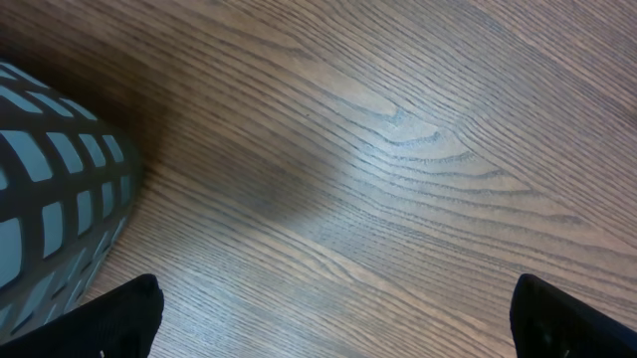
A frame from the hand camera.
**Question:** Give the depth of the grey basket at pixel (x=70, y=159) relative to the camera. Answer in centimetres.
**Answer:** 14

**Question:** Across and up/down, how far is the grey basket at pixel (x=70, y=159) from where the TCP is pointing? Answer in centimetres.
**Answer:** left 11, up 2

